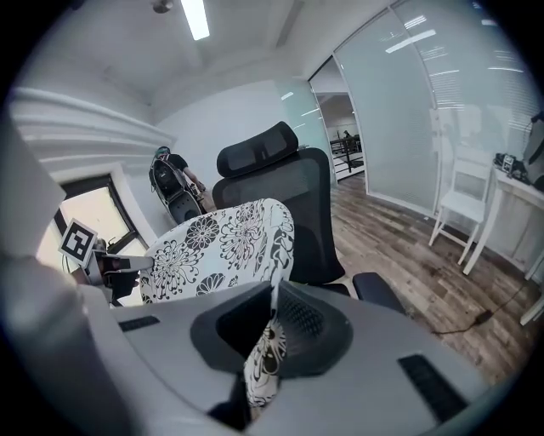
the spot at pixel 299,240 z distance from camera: 49.0 cm.
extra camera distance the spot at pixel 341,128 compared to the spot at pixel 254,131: 42.0 cm.
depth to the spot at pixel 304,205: 46.9 cm.
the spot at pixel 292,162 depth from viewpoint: 46.3 cm.
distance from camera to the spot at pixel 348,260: 101.7 cm.
